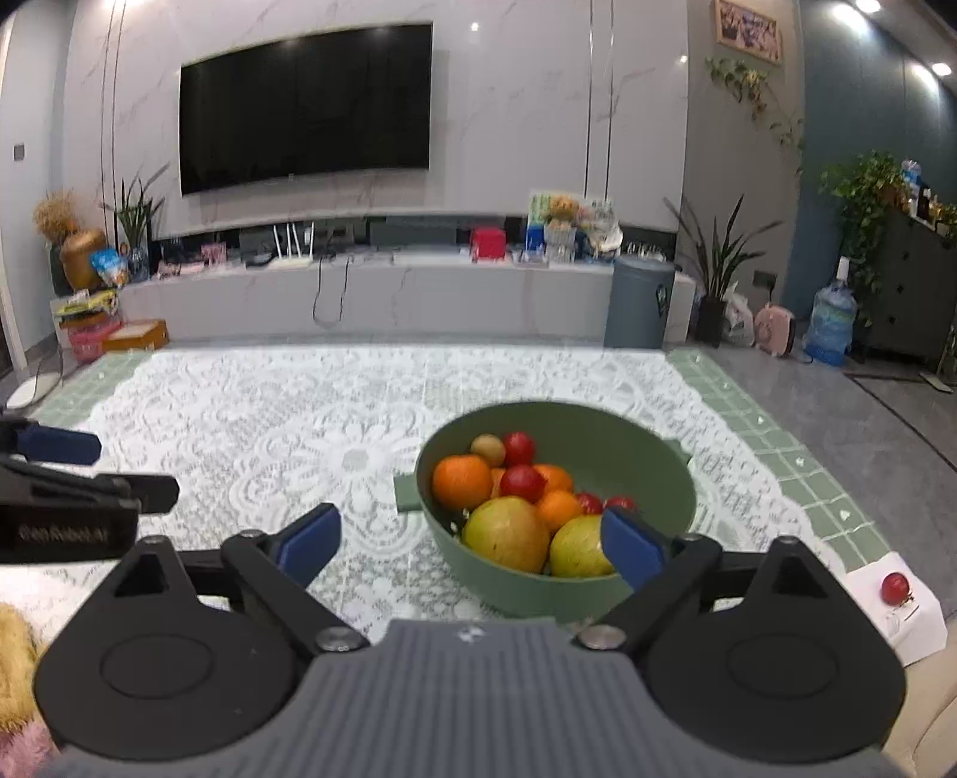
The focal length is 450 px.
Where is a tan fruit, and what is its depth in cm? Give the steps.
Pixel: (503, 530)
Edge pixels: (471, 513), (548, 549)
Size in the image = √((548 − 471)² + (549 − 513)²) = 85 px
Physical size ≈ 5.6 cm
Depth = focal length × physical size ÷ size in the image = 450 × 5.6 ÷ 85 = 29.6 cm
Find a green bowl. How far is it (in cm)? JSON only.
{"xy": [609, 458], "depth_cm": 37.1}
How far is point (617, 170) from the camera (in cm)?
179.3
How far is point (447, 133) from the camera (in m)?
1.698
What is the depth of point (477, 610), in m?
0.287
